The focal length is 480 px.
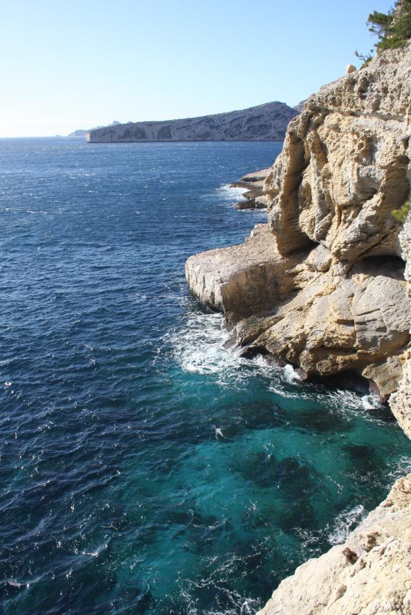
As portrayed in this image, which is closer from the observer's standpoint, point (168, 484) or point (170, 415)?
point (168, 484)

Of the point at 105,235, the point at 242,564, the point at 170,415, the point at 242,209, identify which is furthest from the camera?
the point at 242,209

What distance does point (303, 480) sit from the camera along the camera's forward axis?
22914 millimetres

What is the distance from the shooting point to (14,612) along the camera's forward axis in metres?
17.5

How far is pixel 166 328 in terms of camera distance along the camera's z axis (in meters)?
38.1

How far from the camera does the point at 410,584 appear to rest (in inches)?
365

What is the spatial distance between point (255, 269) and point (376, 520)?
2380 cm

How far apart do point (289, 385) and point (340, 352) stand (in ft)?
12.4

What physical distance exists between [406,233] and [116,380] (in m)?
19.6

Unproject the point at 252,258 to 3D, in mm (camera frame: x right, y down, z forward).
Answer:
(3747, -3937, 38273)

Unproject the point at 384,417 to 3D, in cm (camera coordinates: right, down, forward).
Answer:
(990, 611, 2683)

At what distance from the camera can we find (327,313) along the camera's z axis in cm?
3054

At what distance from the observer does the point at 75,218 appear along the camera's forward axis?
2917 inches

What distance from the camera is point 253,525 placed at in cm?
2064

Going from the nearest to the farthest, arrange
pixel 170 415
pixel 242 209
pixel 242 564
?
pixel 242 564, pixel 170 415, pixel 242 209

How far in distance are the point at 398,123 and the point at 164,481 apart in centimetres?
2110

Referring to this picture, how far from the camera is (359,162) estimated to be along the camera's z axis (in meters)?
26.5

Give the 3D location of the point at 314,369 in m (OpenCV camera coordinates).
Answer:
(6.80, 3.91, 30.23)

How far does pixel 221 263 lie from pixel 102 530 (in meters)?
23.2

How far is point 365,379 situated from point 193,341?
12.5 meters

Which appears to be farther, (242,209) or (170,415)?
(242,209)

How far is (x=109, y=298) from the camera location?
4391 cm

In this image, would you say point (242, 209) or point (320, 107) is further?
point (242, 209)
